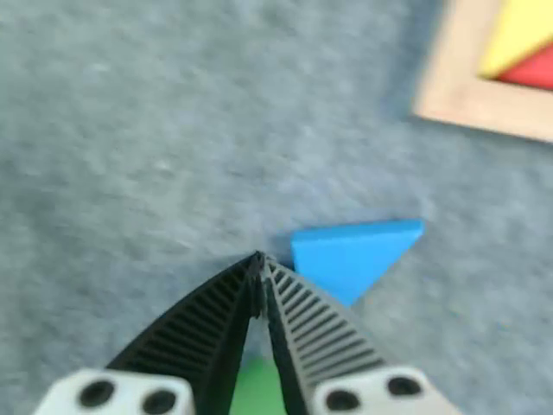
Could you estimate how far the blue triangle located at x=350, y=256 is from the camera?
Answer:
Maybe 4.0 in.
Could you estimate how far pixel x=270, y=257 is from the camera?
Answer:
Maybe 4.3 in.
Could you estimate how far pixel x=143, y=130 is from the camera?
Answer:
Maybe 3.8 in.
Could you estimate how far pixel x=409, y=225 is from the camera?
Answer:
Maybe 3.8 in.
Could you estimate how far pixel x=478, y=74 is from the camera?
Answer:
Maybe 3.1 in.
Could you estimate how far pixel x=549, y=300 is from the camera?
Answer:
Maybe 4.2 in.
